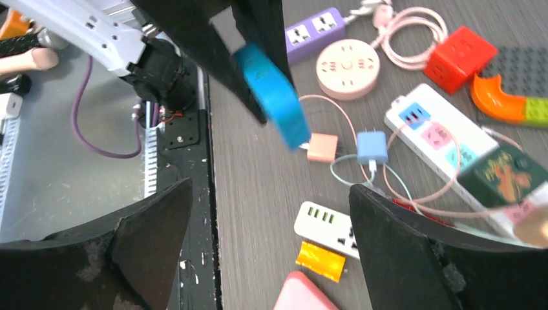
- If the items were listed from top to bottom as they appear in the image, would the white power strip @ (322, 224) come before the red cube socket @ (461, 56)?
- no
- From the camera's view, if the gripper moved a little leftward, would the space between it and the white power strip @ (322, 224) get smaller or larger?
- larger
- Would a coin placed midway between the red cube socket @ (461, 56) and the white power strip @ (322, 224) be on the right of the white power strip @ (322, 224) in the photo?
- yes
